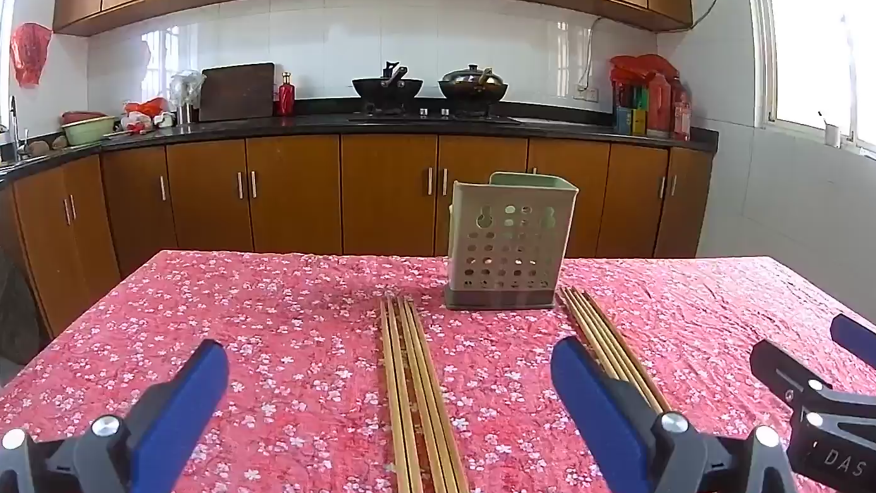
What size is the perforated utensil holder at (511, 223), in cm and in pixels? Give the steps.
Real size ≈ 15.4 cm
Edges: (506, 309), (515, 173)
Apparent size = √((515 − 506)² + (309 − 173)²) = 136 px
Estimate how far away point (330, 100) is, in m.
1.92
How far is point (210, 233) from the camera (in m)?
1.54
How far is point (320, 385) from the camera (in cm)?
30.0
